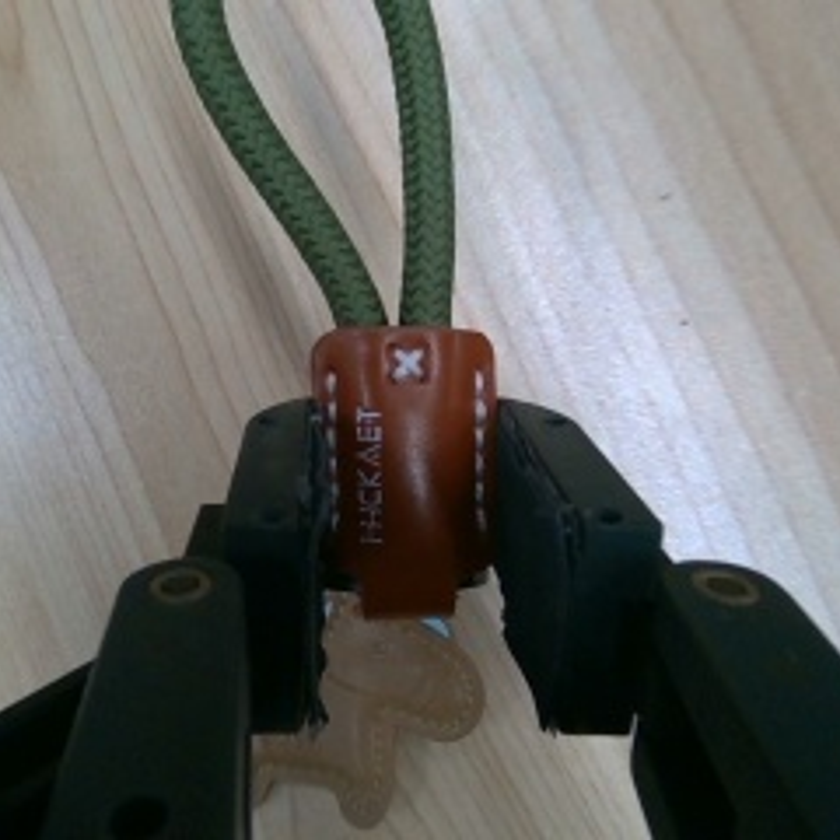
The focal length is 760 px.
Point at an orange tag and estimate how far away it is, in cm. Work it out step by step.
Pixel: (400, 376)
Opposite edges: (401, 330), (415, 614)
Size in pixels = sqrt((415 - 401)**2 + (614 - 330)**2) = 284 px
Actual size ~ 3.2 cm
Distance = focal length * actual size / size in pixels = 760 * 3.2 / 284 = 8.6 cm
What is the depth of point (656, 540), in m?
0.07
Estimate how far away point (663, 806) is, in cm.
6.7
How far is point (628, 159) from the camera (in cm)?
14.4
